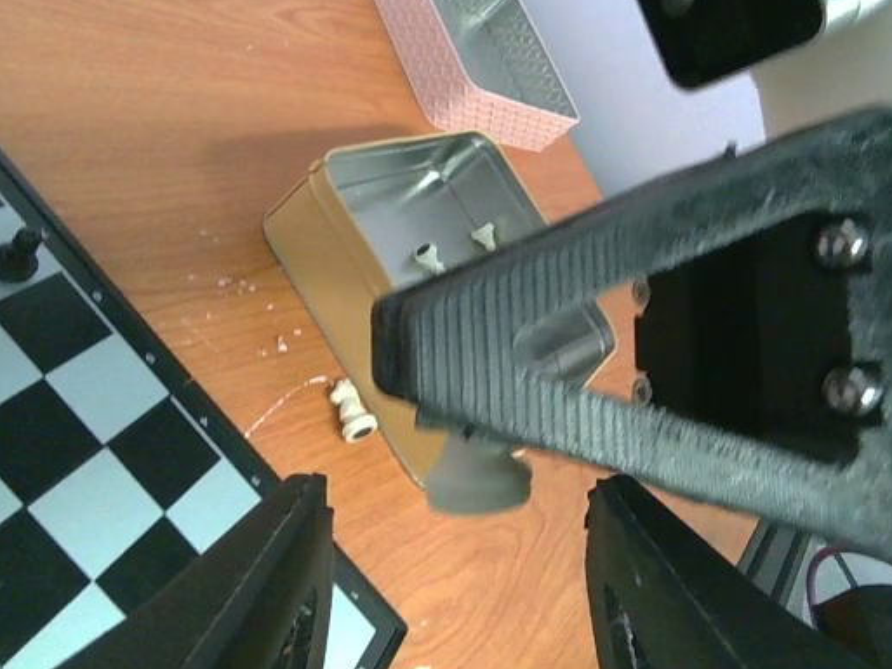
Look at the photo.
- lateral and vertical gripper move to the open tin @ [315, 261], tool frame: 7.4 centimeters to the left, 7.0 centimeters down.
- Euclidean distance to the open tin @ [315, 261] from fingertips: 26.6 centimeters.
